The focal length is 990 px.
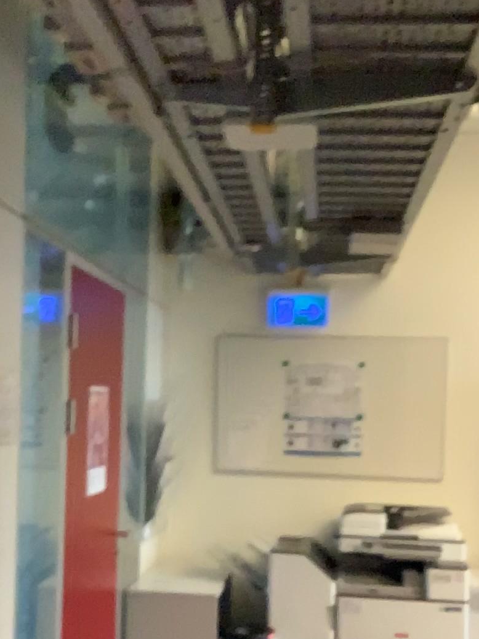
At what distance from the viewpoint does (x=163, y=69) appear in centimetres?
214

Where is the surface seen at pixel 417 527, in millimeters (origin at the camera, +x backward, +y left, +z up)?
(-4763, -854, -995)

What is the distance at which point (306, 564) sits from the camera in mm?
4759

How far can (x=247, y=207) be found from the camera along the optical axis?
3397mm

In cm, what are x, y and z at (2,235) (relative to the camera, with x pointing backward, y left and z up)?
(-280, 67, 24)

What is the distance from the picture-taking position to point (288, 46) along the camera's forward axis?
79.9 inches

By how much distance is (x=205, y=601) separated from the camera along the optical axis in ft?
14.5

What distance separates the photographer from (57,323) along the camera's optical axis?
3.34 metres

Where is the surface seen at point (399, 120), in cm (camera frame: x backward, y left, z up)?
(-243, -38, 47)

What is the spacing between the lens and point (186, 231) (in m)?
4.46

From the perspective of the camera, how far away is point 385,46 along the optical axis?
6.51 feet

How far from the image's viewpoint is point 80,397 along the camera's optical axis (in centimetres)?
347
